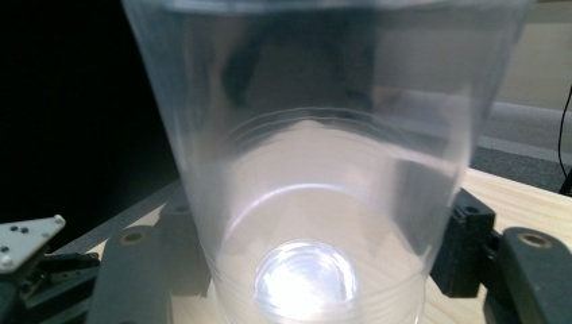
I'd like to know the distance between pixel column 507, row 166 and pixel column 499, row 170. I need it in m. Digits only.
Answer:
0.051
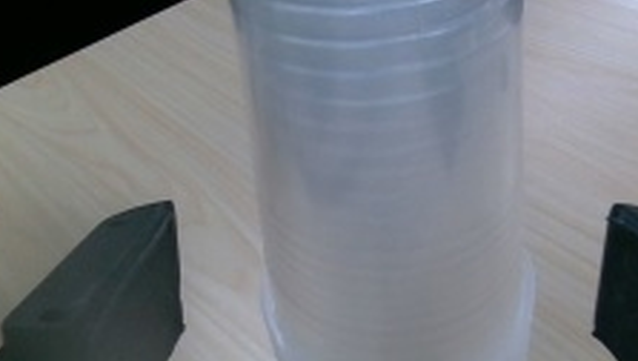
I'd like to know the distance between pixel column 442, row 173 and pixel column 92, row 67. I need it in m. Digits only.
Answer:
0.420
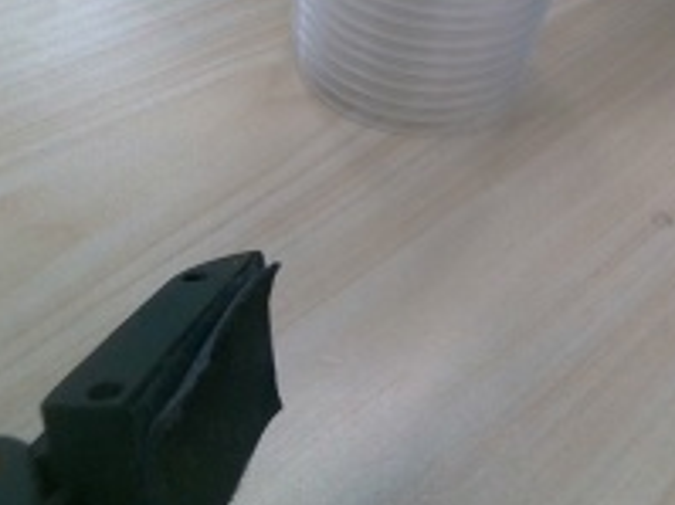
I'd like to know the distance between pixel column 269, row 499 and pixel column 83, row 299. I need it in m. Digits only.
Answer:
0.061
